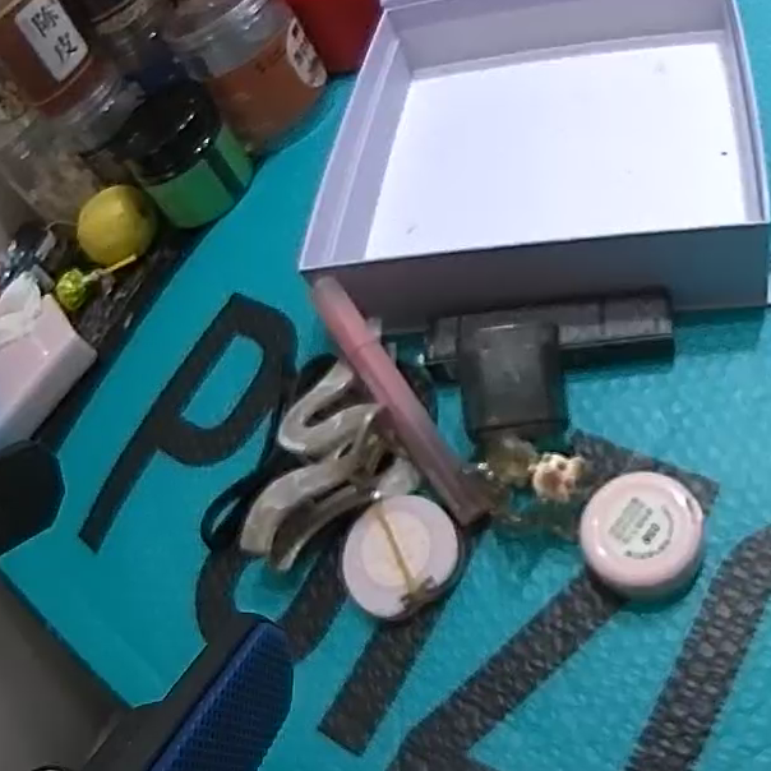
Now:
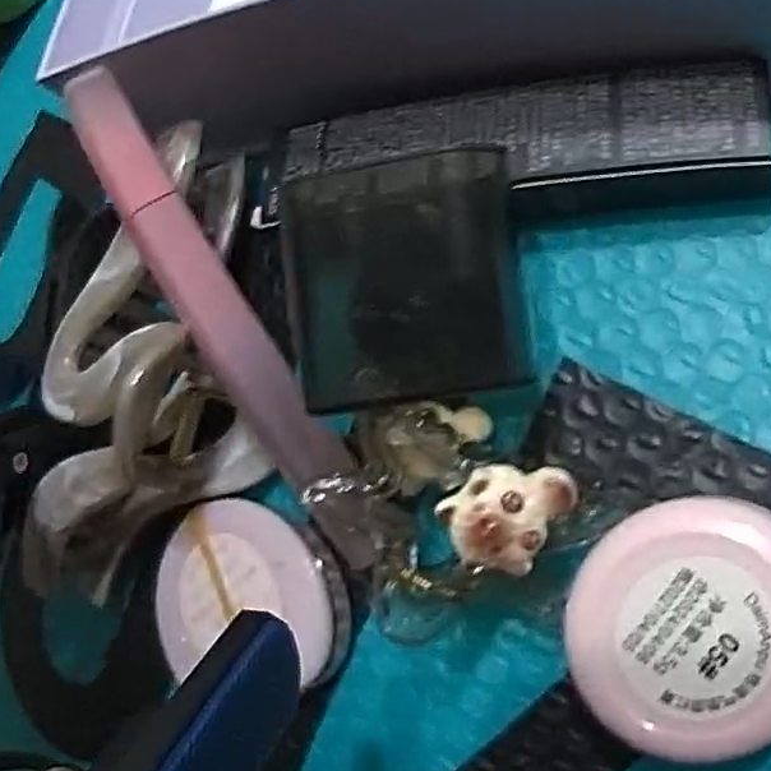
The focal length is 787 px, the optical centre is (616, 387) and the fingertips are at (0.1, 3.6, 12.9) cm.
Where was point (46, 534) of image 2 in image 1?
[270, 512]
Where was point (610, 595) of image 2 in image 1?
[601, 512]
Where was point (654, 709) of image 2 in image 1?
[622, 558]
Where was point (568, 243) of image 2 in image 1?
[578, 376]
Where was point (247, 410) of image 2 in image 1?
[414, 450]
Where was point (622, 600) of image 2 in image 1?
[607, 513]
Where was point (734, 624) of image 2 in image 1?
[657, 519]
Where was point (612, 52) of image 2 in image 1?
[599, 289]
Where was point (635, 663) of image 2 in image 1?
[613, 539]
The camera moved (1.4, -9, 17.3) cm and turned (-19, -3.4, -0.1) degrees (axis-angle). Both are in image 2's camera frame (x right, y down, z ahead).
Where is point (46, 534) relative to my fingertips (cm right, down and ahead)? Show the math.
Match in image 1: (270, 512)
Lens distortion: too large to triangulate
Depth by eye ≈ 15.1 cm
Right of the camera ≈ -13.7 cm
Down from the camera ≈ 3.5 cm
From the fingertips = (right, down, depth) − fingertips = (-13.7, 3.5, 15.1) − (0.1, 3.6, 12.9) = (-13.8, -0.1, 2.2) cm
Would closing now pinch that exact spot? no
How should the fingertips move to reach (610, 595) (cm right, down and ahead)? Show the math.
Match in image 1: (601, 512)
Lens distortion: small
Without the rotation = (601, 512) rotated by (19, 3.4, 0.1) degrees = (648, 249)
Disparity in y = 249 − 595 = -346 px
Pixels from centre = 249 − 387 = -138 px
Depth = (focal length × move down − pixels from centre × move ahead) / disparity = (787 × (-9) − (-138) × 17.3) / (-346) = (-7083 − (-2387.4)) / (-346) = -4695.6 / (-346) = 13.6 cm
Right of the camera = (x − centre x) × depth / focal length = (610 − 616) × 13.6 / 787 = -0.1 cm
Down from the camera = (y − centre y) × depth / focal length = (595 − 387) × 13.6 / 787 = 3.6 cm
From the fingertips = (right, down, depth) − fingertips = (-0.1, 3.6, 13.6) − (0.1, 3.6, 12.9) = (-0.2, 0.0, 0.7) cm
Would closing now pinch that exact spot? maybe
